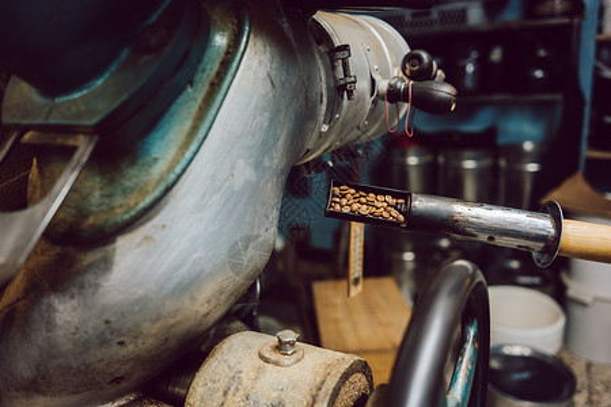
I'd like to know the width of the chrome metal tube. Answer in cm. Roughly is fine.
roughly 3 centimetres

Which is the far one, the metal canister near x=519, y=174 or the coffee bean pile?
the metal canister

